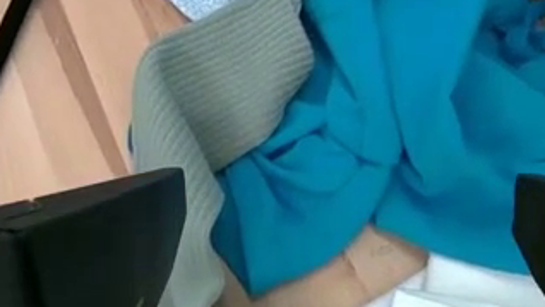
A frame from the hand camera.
- bright blue cloth (x, y): (x=408, y=115)
- distance from camera to the grey ribbed cloth located at (x=204, y=132): 30.3 centimeters
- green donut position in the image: can't see any green donut
